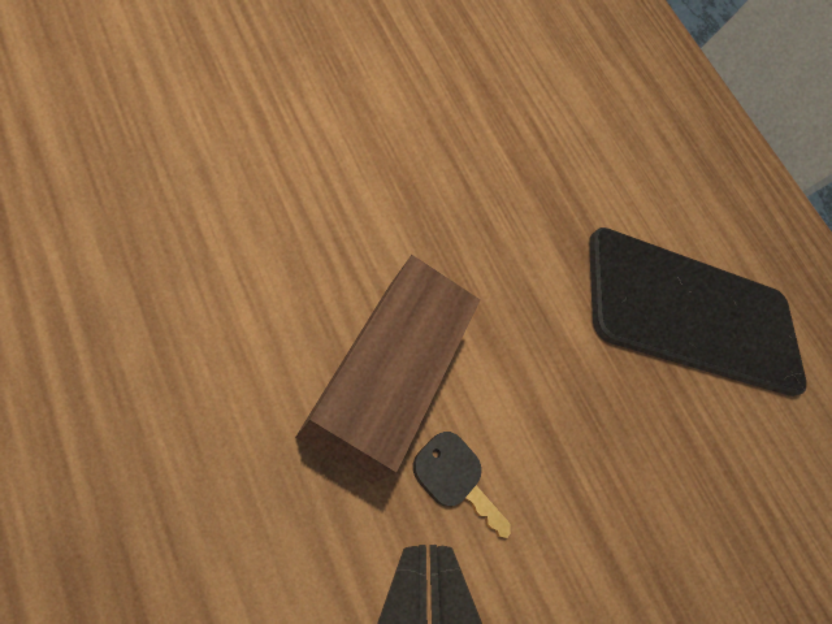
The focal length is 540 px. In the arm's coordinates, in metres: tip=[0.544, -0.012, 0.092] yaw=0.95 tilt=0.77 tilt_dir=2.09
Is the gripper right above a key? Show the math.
Key: pixel (456, 479)
Where the gripper would land if lowered straight down: (320, 559)
Gap right in the image ≈ 0.058 m
Gap up in the image ≈ 0.031 m
Image right, in the arm's axes = (cos(yaw), sin(yaw)) = (cos(0.95), sin(0.95)) = (0.582, 0.813)
Image up, in the arm's axes = (-sin(yaw), cos(yaw)) = (-0.813, 0.582)
Move = gap right × image right + gap up × image up = 0.058 × (0.582, 0.813) + 0.031 × (-0.813, 0.582) = (0.009, 0.065) m
Target = tip + move = (0.544, -0.012) + (0.009, 0.065) = (0.553, 0.053) m
Distance to move = √(0.009² + 0.065²) = 0.066 m
Lined up (within 0.02 m)? 0.066 ≥ 0.02, so no
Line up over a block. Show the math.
Block: pixel (390, 373)
Where the gripper would land if lowered straight down: (320, 559)
Gap right in the image ≈ 0.017 m
Gap up in the image ≈ 0.066 m
Image right, in the arm's axes = (cos(yaw), sin(yaw)) = (cos(0.95), sin(0.95)) = (0.582, 0.813)
Image up, in the arm's axes = (-sin(yaw), cos(yaw)) = (-0.813, 0.582)
Move = gap right × image right + gap up × image up = 0.017 × (0.582, 0.813) + 0.066 × (-0.813, 0.582) = (-0.044, 0.052) m
Target = tip + move = (0.544, -0.012) + (-0.044, 0.052) = (0.500, 0.040) m
Distance to move = √((-0.044)² + 0.052²) = 0.068 m
Lined up before the move (within 0.02 m)? 0.068 ≥ 0.02, so no
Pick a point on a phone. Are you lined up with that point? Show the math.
Phone: pixel (692, 313)
Where the gripper would land if lowered straight down: (320, 559)
Gap right in the image ≈ 0.216 m
Gap up in the image ≈ 0.134 m
Image right, in the arm's axes = (cos(yaw), sin(yaw)) = (cos(0.95), sin(0.95)) = (0.582, 0.813)
Image up, in the arm's axes = (-sin(yaw), cos(yaw)) = (-0.813, 0.582)
Move = gap right × image right + gap up × image up = 0.216 × (0.582, 0.813) + 0.134 × (-0.813, 0.582) = (0.017, 0.254) m
Target = tip + move = (0.544, -0.012) + (0.017, 0.254) = (0.561, 0.242) m
Distance to move = √(0.017² + 0.254²) = 0.255 m
Lined up (within 0.02 m)? 0.255 ≥ 0.02, so no
